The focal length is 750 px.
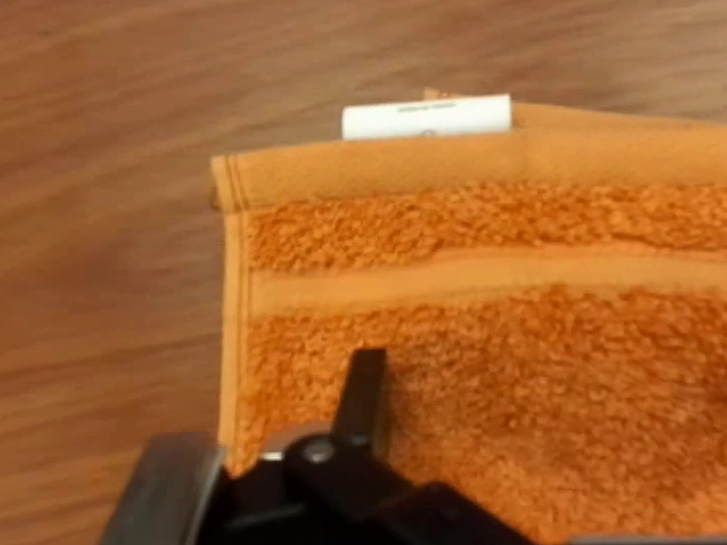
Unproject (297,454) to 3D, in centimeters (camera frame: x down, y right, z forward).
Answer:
(2.8, -1.0, 11.8)

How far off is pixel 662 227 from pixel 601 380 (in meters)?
0.039

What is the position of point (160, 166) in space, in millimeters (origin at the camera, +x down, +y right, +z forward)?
(-29, -55, 218)

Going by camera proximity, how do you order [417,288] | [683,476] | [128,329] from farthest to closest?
1. [128,329]
2. [417,288]
3. [683,476]

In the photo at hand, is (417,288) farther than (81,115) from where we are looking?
No

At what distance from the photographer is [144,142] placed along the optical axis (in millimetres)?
221

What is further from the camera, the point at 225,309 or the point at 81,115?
the point at 81,115

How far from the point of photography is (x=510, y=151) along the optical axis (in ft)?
0.586

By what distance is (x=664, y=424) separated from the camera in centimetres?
15.7

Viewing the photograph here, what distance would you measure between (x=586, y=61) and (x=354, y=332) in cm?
9.7

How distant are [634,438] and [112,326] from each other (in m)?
0.138

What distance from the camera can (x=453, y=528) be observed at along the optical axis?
0.288 ft

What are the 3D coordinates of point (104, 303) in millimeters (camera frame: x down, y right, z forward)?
(9, -68, 212)

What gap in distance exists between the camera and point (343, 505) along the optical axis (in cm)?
10.2

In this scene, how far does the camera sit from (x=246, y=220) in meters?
0.192

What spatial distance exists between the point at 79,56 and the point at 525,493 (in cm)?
17.6

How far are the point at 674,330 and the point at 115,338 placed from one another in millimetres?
143

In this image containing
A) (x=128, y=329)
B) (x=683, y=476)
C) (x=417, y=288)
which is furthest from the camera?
(x=128, y=329)

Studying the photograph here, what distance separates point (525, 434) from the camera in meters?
0.164

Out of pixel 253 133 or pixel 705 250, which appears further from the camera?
pixel 253 133

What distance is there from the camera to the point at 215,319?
20.4 centimetres

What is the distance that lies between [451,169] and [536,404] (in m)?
0.060

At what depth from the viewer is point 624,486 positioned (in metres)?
0.157
